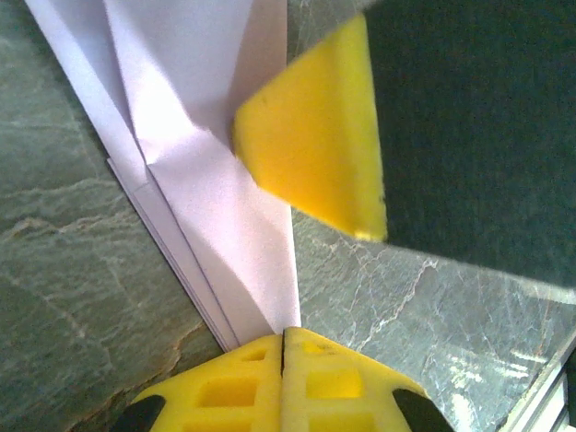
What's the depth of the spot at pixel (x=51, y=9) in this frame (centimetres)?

6.0 centimetres

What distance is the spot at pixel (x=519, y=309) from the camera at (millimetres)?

197 millimetres

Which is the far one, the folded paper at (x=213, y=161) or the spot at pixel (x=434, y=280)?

the spot at pixel (x=434, y=280)

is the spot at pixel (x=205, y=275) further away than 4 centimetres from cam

yes

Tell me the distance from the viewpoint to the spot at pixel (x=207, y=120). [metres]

0.077 metres

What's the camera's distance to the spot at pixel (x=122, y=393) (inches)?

2.8 inches

